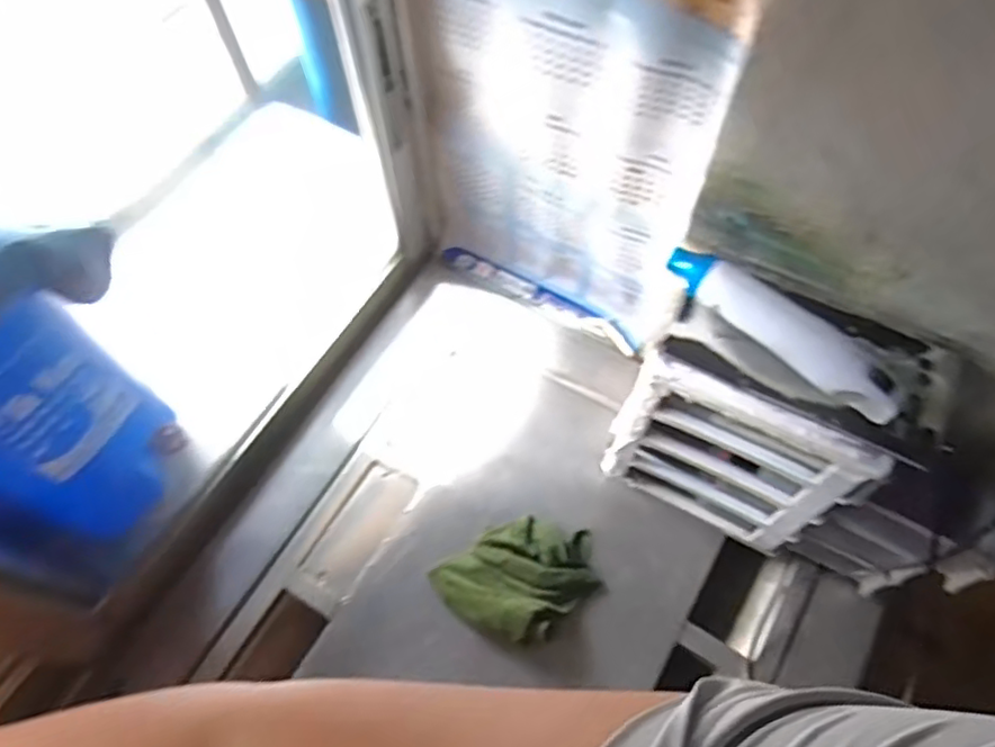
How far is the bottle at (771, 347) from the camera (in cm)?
59.0
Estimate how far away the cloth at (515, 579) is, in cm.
75.6
